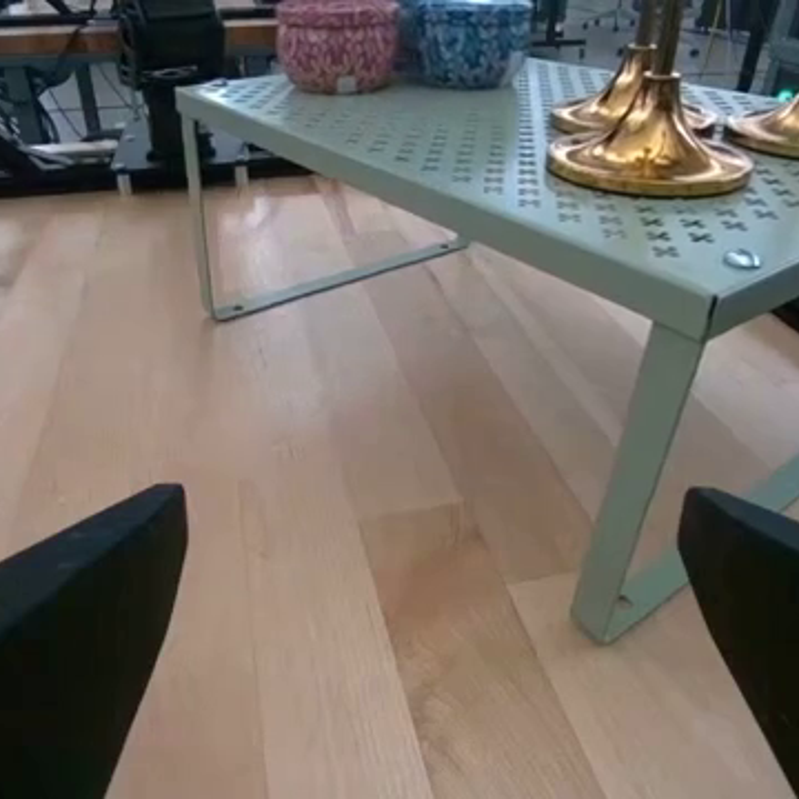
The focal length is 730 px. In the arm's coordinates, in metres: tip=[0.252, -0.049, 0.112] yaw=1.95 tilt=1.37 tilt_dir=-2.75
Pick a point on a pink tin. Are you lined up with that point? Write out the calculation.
Pink tin: at (336, 34)
Spot straight below the gripper: below the image
Error right in the image ≈ -0.030 m
Error up in the image ≈ 0.306 m
Image right, in the arm's axes = (cos(yaw), sin(yaw)) = (cos(1.95), sin(1.95)) = (-0.370, 0.929)
Image up, in the arm's axes = (-sin(yaw), cos(yaw)) = (-0.929, -0.370)
Move = error right × image right + error up × image up = -0.030 × (-0.370, 0.929) + 0.306 × (-0.929, -0.370) = (-0.273, -0.141) m
New position = tip + move = (0.252, -0.049) + (-0.273, -0.141) = (-0.021, -0.190) m
Length of the move = √((-0.273)² + (-0.141)²) = 0.307 m
Lined up (within 0.02 m)? 0.307 ≥ 0.02, so no
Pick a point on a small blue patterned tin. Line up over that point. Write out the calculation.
Small blue patterned tin: at (478, 43)
Spot straight below the gripper: below the image
Error right in the image ≈ 0.040 m
Error up in the image ≈ 0.318 m
Image right, in the arm's axes = (cos(yaw), sin(yaw)) = (cos(1.95), sin(1.95)) = (-0.370, 0.929)
Image up, in the arm's axes = (-sin(yaw), cos(yaw)) = (-0.929, -0.370)
Move = error right × image right + error up × image up = 0.040 × (-0.370, 0.929) + 0.318 × (-0.929, -0.370) = (-0.310, -0.080) m
New position = tip + move = (0.252, -0.049) + (-0.310, -0.080) = (-0.058, -0.129) m
Length of the move = √((-0.310)² + (-0.080)²) = 0.320 m
Lined up before moving (within 0.02 m)? 0.320 ≥ 0.02, so no
